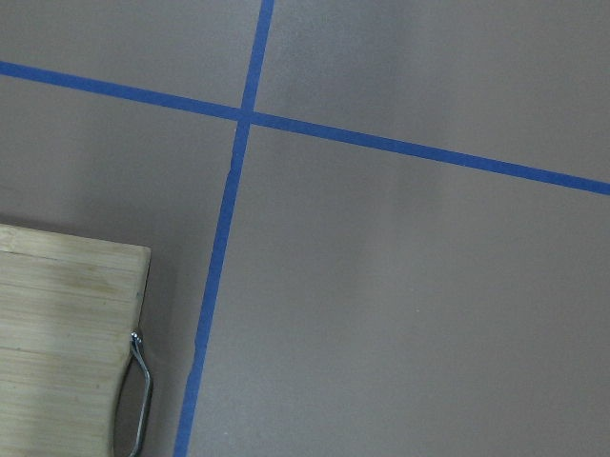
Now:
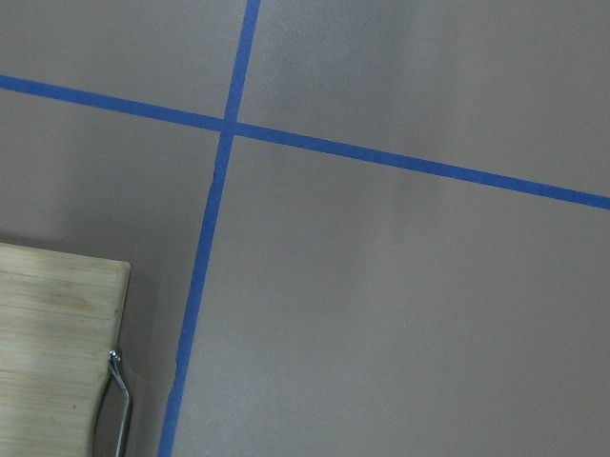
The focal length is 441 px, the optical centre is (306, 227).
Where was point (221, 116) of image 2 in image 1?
[238, 106]
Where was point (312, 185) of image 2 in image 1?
[326, 172]
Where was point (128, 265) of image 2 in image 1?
[148, 250]
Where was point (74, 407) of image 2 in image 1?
[97, 386]
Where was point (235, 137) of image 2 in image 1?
[252, 126]
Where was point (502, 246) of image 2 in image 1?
[512, 232]
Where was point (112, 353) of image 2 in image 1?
[134, 335]
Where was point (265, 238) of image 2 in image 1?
[281, 224]
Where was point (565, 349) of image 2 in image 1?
[574, 334]
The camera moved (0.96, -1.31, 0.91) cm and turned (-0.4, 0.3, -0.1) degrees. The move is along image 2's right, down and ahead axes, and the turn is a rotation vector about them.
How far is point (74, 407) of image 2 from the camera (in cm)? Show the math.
In image 1: (97, 386)
Lens distortion: small
With the camera's turn undone = (97, 386) rotated by (0.4, -0.3, 0.1) degrees = (94, 383)
Parallax in y = 383 - 407 = -24 px
Pixels from centre = 383 - 227 = 156 px
Depth = (focal length * move down - pixels from centre * move ahead) / parallax = (441 * (-1.31) - 156 * 0.91) / (-24) = (-577.71 - 141.96) / (-24) = -719.67 / (-24) = 30.0 cm
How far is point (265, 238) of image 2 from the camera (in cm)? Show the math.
In image 1: (281, 224)
Lens distortion: small
With the camera's turn undone = (281, 224) rotated by (0.4, -0.3, 0.1) degrees = (279, 221)
Parallax in y = 221 - 238 = -17 px
Pixels from centre = 221 - 227 = -6 px
Depth = (focal length * move down - pixels from centre * move ahead) / parallax = (441 * (-1.31) - (-6) * 0.91) / (-17) = (-577.71 - (-5.46)) / (-17) = -572.25 / (-17) = 33.7 cm
